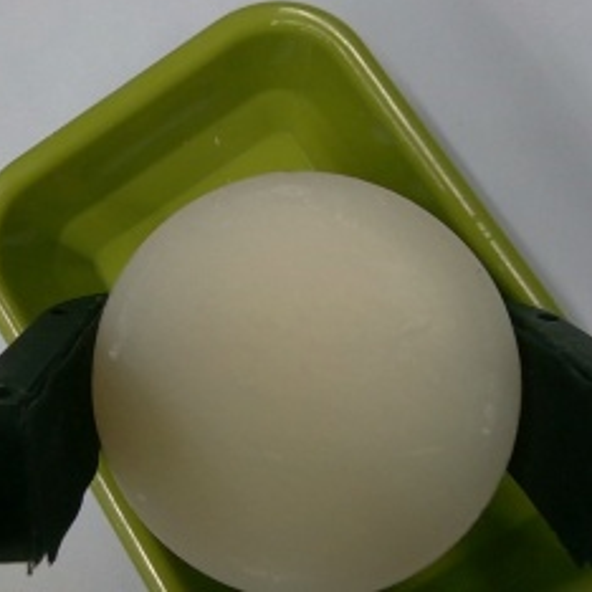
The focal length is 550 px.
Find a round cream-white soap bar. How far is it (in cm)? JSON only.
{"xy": [309, 360], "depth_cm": 6.5}
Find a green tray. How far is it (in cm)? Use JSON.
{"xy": [271, 97], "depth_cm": 12.5}
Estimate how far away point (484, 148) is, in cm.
13.3
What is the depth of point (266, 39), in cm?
10.8
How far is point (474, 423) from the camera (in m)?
0.065
